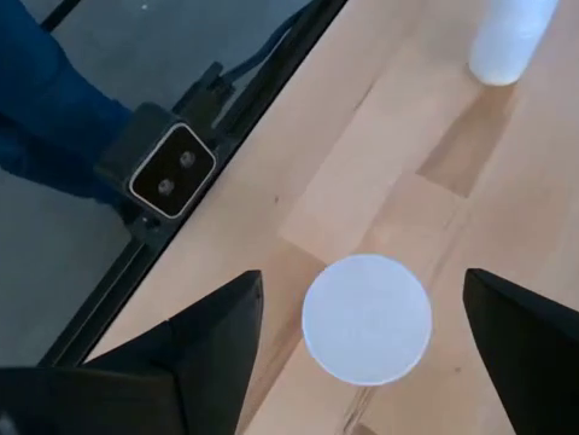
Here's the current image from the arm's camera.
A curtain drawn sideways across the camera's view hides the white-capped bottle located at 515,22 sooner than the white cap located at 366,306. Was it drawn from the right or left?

right

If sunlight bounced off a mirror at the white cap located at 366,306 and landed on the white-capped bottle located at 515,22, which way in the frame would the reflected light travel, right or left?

right

